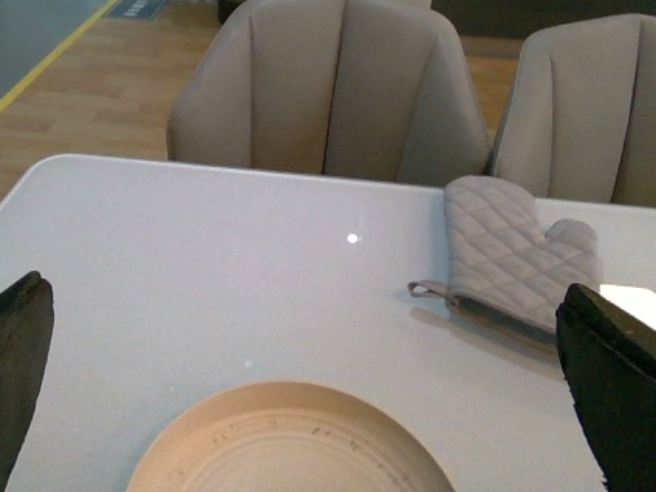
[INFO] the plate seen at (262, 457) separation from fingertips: 0.392 meters
